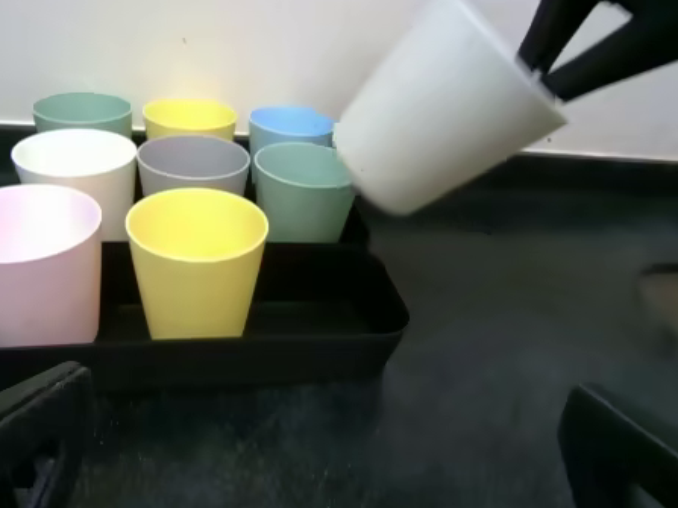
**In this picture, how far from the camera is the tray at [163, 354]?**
25.0 centimeters.

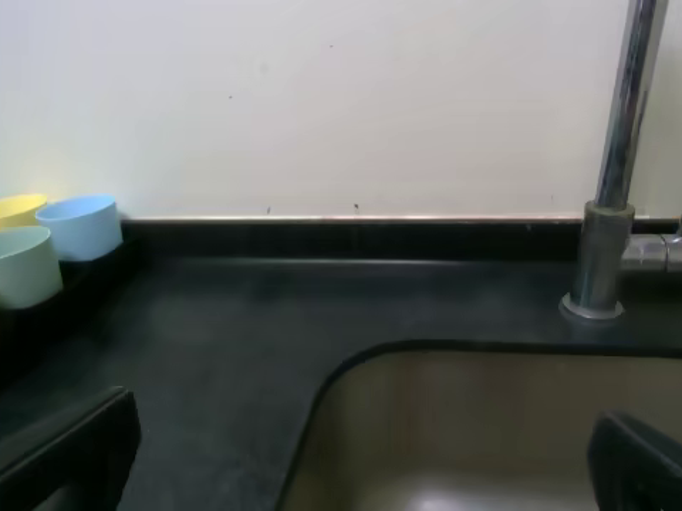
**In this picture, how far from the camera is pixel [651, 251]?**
35.9 centimeters.

